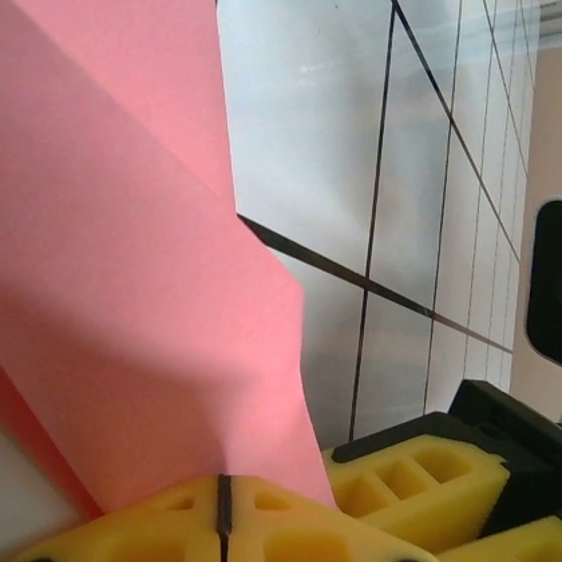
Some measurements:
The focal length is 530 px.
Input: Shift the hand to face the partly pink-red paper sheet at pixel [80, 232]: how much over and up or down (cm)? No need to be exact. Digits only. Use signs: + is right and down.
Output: -2, -5
